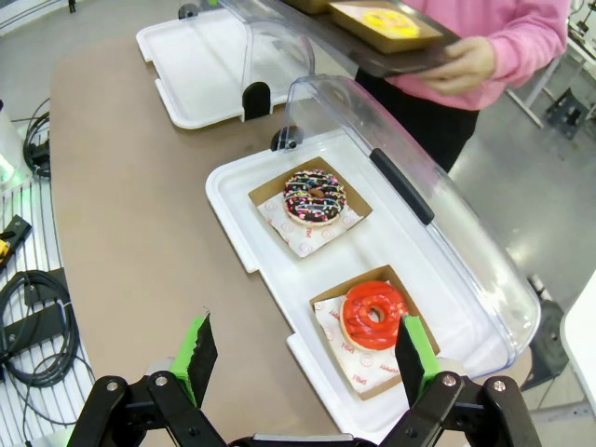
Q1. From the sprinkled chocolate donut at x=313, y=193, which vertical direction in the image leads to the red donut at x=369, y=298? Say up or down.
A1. down

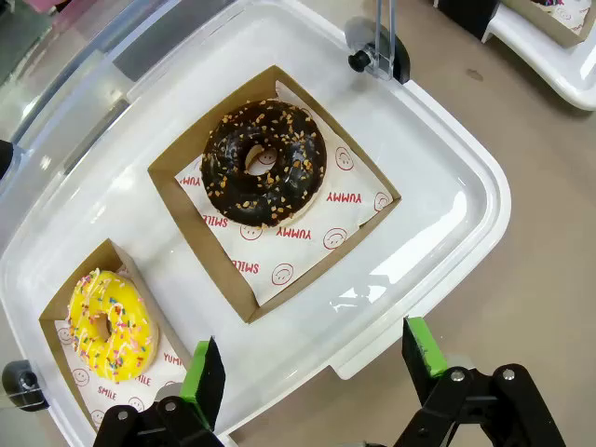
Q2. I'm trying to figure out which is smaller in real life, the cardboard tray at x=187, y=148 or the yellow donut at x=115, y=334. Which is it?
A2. the yellow donut

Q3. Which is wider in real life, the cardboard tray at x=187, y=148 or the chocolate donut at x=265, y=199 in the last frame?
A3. the cardboard tray

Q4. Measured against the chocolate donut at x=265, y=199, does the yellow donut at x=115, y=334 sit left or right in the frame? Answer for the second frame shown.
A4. left

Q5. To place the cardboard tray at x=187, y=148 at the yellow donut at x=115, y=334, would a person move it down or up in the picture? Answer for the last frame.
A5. down

